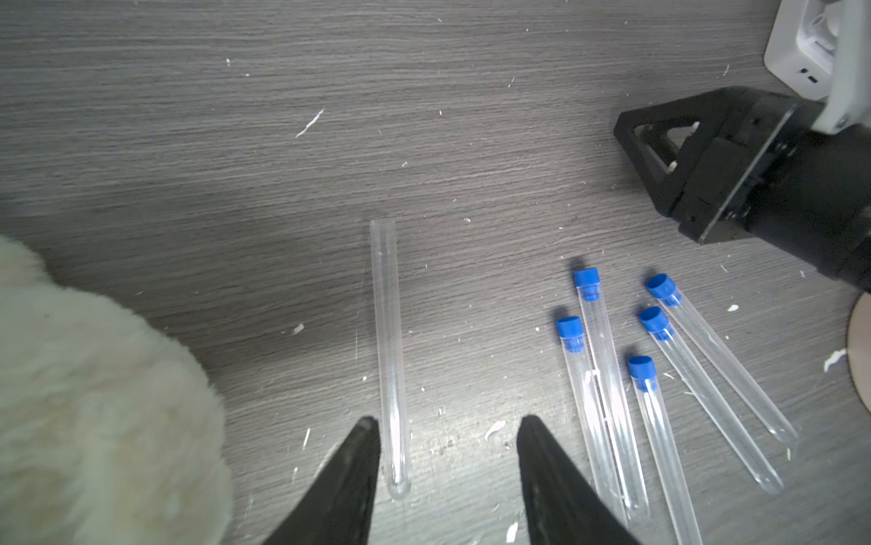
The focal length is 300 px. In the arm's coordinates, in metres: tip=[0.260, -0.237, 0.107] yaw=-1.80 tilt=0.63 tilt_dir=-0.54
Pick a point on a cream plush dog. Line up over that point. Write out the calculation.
Cream plush dog: pixel (116, 473)
Spot straight below the gripper: (408, 373)
Gap right in the picture: about -0.095 m
Gap up in the picture: about -0.007 m
Picture right, in the arm's axes = (cos(yaw), sin(yaw)) = (cos(-1.80), sin(-1.80)) = (-0.227, -0.974)
Picture up, in the arm's axes = (-sin(yaw), cos(yaw)) = (0.974, -0.227)
Move = gap right * picture right + gap up * picture up = -0.095 * (-0.227, -0.974) + (-0.007) * (0.974, -0.227) = (0.015, 0.094) m
Goal = tip + move = (0.260, -0.237) + (0.015, 0.094) = (0.275, -0.143) m
Length of the move = sqrt(0.015^2 + 0.094^2) = 0.095 m
Lined up before moving (within 0.02 m)? 0.095 >= 0.02, so no
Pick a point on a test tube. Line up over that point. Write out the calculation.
Test tube: pixel (382, 228)
Spot straight below the gripper: (408, 373)
Gap right in the picture: about -0.017 m
Gap up in the picture: about 0.083 m
Picture right, in the arm's axes = (cos(yaw), sin(yaw)) = (cos(-1.80), sin(-1.80)) = (-0.227, -0.974)
Picture up, in the arm's axes = (-sin(yaw), cos(yaw)) = (0.974, -0.227)
Move = gap right * picture right + gap up * picture up = -0.017 * (-0.227, -0.974) + 0.083 * (0.974, -0.227) = (0.085, -0.002) m
Goal = tip + move = (0.260, -0.237) + (0.085, -0.002) = (0.345, -0.239) m
Length of the move = sqrt(0.085^2 + (-0.002)^2) = 0.085 m
Lined up before moving (within 0.02 m)? 0.085 >= 0.02, so no
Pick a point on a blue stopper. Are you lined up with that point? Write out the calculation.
Blue stopper: pixel (588, 282)
Spot straight below the gripper: (408, 373)
Gap right in the picture: about 0.116 m
Gap up in the picture: about 0.052 m
Picture right, in the arm's axes = (cos(yaw), sin(yaw)) = (cos(-1.80), sin(-1.80)) = (-0.227, -0.974)
Picture up, in the arm's axes = (-sin(yaw), cos(yaw)) = (0.974, -0.227)
Move = gap right * picture right + gap up * picture up = 0.116 * (-0.227, -0.974) + 0.052 * (0.974, -0.227) = (0.024, -0.125) m
Goal = tip + move = (0.260, -0.237) + (0.024, -0.125) = (0.284, -0.362) m
Length of the move = sqrt(0.024^2 + (-0.125)^2) = 0.127 m
Lined up (within 0.02 m)? 0.127 >= 0.02, so no
